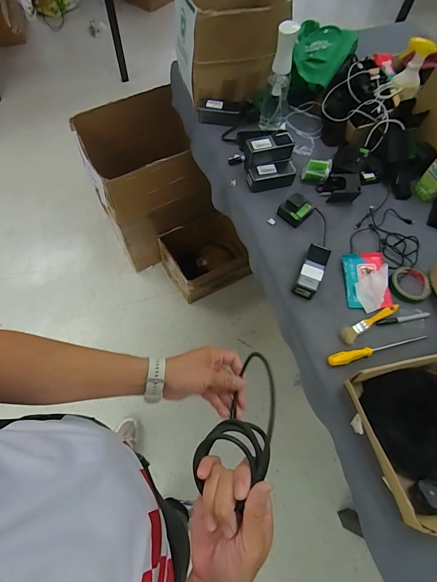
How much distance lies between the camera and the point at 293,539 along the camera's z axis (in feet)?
4.00

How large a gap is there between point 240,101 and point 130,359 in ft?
3.19

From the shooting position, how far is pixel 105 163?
1389mm

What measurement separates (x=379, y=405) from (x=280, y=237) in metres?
0.46

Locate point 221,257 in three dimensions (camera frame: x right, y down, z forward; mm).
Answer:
(10, -174, 1650)

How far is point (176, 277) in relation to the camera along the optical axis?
1432 millimetres

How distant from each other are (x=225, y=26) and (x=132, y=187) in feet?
1.83

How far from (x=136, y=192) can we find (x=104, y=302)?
60.8 centimetres

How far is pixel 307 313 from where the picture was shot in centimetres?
78.2

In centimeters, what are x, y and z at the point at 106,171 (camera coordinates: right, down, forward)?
(-50.5, -53.6, 141.3)

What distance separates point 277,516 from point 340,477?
0.29 metres

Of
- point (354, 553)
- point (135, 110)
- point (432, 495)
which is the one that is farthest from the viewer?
point (135, 110)

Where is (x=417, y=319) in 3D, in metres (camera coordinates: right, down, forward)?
(0.469, 0.068, 0.771)

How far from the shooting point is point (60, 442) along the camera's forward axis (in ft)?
1.09

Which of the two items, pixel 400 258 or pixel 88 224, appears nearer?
pixel 400 258

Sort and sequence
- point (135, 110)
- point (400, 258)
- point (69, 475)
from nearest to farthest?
1. point (69, 475)
2. point (400, 258)
3. point (135, 110)

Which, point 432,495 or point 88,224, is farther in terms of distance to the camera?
point 88,224

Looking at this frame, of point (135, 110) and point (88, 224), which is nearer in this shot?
point (135, 110)

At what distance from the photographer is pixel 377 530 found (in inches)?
26.12

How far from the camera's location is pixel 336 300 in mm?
786

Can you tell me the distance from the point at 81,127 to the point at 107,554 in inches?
56.31

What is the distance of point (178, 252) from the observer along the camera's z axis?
5.141 feet

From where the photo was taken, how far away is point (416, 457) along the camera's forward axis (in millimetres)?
614
